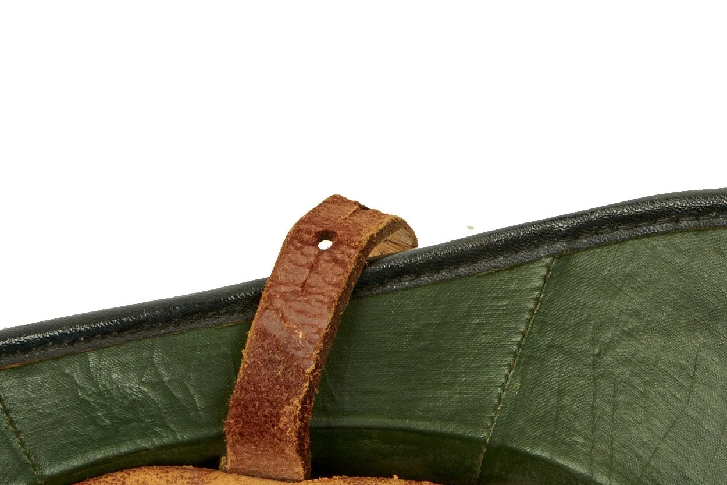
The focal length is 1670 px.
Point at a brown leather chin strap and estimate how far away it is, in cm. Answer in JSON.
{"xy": [301, 332], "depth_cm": 33.8}
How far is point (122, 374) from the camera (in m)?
0.355
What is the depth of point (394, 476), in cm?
35.3
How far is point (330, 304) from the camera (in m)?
0.339
